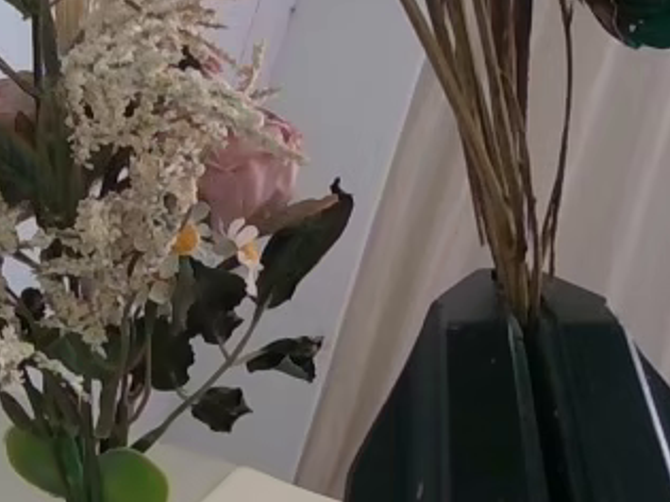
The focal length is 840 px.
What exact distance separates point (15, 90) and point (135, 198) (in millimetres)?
47

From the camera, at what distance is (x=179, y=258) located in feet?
0.686

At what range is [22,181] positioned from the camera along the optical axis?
0.208 metres

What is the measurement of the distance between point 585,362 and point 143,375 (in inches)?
6.80

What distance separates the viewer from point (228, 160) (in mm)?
212

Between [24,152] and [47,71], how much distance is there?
20 mm

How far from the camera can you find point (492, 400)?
0.068 m

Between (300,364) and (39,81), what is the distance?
0.353 feet

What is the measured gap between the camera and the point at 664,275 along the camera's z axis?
130.6 cm

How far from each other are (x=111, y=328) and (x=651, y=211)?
4.052 feet

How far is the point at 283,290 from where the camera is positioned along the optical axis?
23.7cm

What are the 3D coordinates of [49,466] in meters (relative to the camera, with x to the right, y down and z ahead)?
(-0.076, 0.059, 0.236)

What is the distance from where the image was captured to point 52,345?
216mm

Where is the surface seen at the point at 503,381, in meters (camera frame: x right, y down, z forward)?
(0.014, 0.011, 0.070)

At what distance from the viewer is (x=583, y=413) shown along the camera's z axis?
66 millimetres

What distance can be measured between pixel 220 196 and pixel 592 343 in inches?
5.99

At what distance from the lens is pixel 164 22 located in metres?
0.195

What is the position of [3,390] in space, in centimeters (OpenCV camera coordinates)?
(-8.4, 3.6, 22.3)
